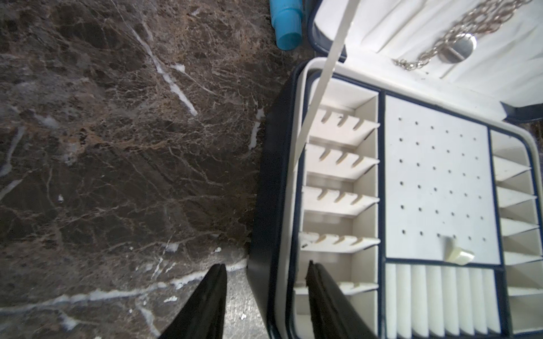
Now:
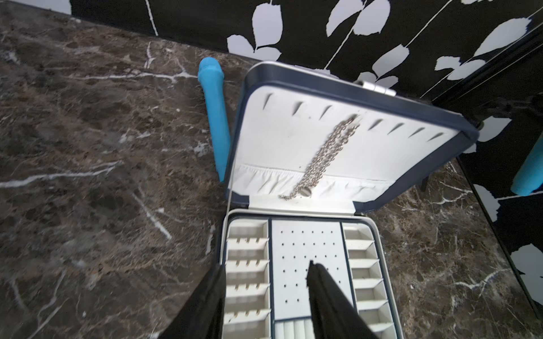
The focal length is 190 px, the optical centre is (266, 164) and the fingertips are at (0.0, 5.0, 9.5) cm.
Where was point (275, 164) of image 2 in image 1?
out of view
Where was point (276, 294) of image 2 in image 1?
[389, 217]
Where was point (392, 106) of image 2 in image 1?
out of view
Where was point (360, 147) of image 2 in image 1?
out of view
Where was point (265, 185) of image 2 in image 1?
[385, 22]
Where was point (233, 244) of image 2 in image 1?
[315, 122]
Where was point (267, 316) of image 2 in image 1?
[369, 249]
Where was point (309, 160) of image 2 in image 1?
out of view
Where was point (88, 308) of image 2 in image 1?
[67, 191]
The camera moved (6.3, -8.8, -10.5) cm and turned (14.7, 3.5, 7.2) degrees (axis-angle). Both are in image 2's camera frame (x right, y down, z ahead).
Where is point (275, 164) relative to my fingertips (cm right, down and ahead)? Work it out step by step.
Match in image 1: out of view, so can't triangulate
Estimated depth: about 22.2 cm
Right of the camera = (x - centre x) * depth / focal length = (275 - 266) * 22.2 / 190 = 1.1 cm
Down from the camera = (y - centre y) * depth / focal length = (164 - 164) * 22.2 / 190 = 0.0 cm
From the fingertips = (right, down, depth) - fingertips = (1.1, 0.0, 22.2) - (0.0, 5.0, 9.5) = (1.1, -5.0, 12.7) cm
Between the fingers? no
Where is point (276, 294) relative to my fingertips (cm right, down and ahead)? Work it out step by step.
Match in image 1: (389, 217)
Lens distortion: small
Without the rotation = (389, 217) rotated by (-14.7, -3.5, -7.2) degrees = (393, 254)
Parallax in x = 393 - 276 = 117 px
Pixels from centre = 393 - 266 = 127 px
Depth = (focal length * move right - pixels from centre * move ahead) / parallax = (190 * 6.3 - 127 * (-10.5)) / 117 = (1197 - (-1333.5)) / 117 = 2530.5 / 117 = 21.6 cm
Right of the camera: about 1.1 cm
Down from the camera: about 13.9 cm
From the fingertips = (right, down, depth) - fingertips = (1.1, 13.9, 21.6) - (0.0, 5.0, 9.5) = (1.1, 8.9, 12.1) cm
Between the fingers? no
